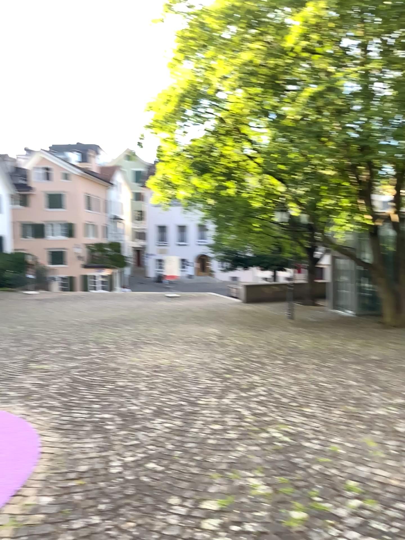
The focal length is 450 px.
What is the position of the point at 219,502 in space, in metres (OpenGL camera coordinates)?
(0.10, -1.32, -2.49)

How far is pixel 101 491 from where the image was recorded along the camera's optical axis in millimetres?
2674

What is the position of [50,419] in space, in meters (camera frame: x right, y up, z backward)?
(-1.37, -1.41, -4.06)

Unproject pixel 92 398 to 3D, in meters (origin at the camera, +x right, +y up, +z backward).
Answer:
(-1.15, -1.42, -4.73)

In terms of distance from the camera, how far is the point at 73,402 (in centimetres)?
460

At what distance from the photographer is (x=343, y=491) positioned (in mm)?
2564

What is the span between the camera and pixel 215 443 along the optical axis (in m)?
3.34

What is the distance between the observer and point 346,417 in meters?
3.81

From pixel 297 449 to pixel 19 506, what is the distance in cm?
183

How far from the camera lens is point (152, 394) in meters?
4.76

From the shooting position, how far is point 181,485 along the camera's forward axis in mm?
2699

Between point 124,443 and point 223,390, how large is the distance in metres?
1.61

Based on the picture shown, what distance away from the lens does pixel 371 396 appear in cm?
442

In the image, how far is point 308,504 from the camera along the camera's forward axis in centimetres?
244
